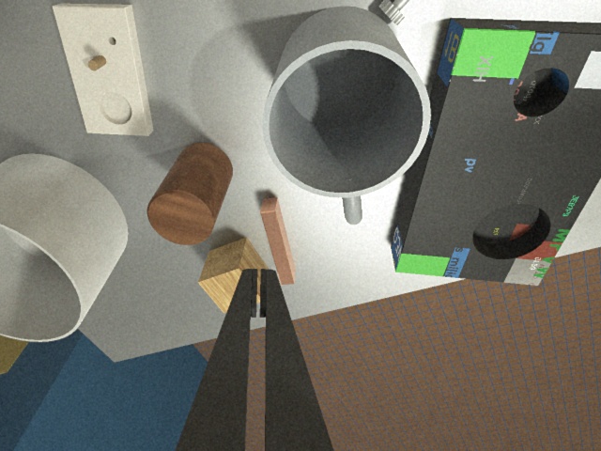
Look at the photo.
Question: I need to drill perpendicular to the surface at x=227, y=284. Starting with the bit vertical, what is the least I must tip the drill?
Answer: 0 degrees.

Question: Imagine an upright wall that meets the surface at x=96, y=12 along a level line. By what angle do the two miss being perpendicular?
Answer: 2 degrees.

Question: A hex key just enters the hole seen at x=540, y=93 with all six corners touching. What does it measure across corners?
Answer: 0.025 metres.

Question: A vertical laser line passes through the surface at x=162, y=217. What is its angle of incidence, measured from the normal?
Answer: 0 degrees.

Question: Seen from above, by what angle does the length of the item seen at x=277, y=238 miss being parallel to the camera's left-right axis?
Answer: 80 degrees.

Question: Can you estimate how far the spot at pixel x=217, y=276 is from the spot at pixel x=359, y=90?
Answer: 0.164 metres.

